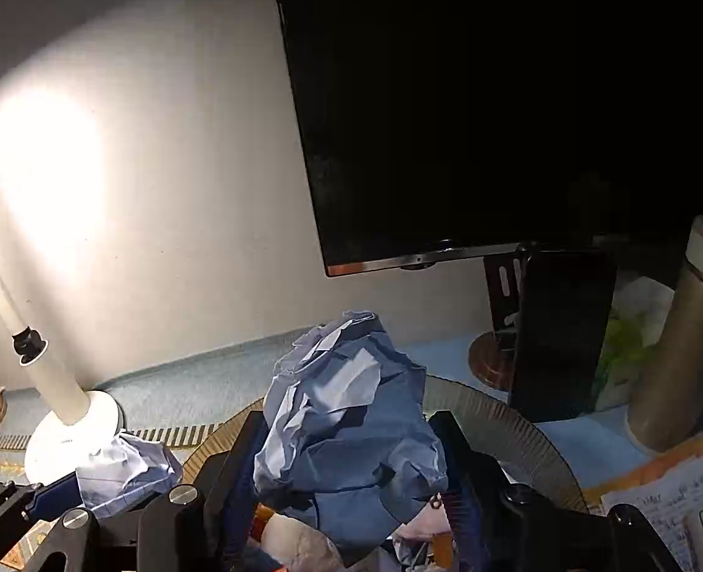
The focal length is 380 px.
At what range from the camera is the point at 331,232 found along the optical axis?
239 mm

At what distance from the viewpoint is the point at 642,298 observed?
278 mm

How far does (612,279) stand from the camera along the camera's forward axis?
0.240 m

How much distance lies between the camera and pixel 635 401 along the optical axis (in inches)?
10.46

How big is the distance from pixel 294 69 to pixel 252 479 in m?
0.200

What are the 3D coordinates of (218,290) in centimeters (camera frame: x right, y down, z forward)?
(-13.6, 0.3, 37.6)

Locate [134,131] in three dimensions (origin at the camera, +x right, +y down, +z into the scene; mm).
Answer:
(-197, -147, 288)

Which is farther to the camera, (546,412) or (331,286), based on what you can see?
(331,286)

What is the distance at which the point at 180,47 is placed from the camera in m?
0.258

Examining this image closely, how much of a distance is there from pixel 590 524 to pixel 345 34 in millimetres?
230

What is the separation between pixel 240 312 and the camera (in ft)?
1.278

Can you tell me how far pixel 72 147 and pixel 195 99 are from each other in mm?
141

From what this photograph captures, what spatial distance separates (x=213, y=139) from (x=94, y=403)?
34.5 cm

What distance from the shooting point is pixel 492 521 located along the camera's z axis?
0.064m

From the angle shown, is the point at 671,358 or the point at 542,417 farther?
the point at 542,417

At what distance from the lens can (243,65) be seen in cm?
27.4

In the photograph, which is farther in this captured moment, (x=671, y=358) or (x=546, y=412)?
(x=546, y=412)
